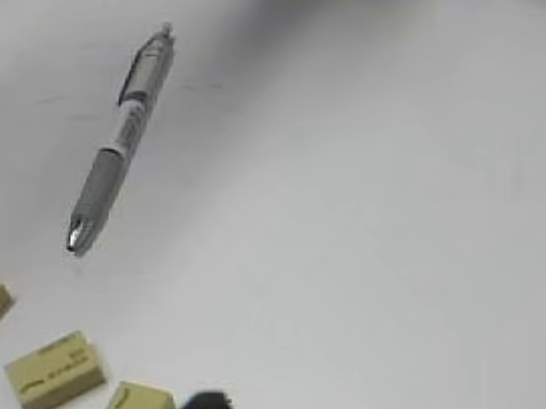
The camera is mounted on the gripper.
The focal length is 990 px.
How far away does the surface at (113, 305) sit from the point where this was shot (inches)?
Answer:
I'd estimate 16.1 inches.
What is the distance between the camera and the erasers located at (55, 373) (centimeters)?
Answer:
Depth: 38.0 centimeters.
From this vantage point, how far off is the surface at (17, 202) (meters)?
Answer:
0.452 meters.
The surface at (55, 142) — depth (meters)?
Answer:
Roughly 0.472 meters.
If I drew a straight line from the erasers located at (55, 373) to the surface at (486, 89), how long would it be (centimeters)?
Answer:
About 22.7 centimeters, straight-line.
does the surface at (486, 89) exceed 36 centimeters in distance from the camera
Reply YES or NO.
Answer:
YES
